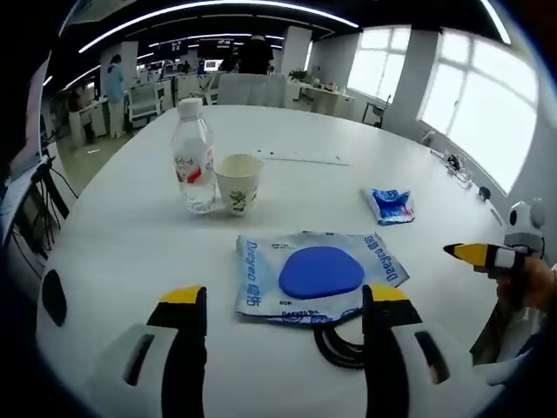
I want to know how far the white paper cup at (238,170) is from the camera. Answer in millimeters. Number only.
280

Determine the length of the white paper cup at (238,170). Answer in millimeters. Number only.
91

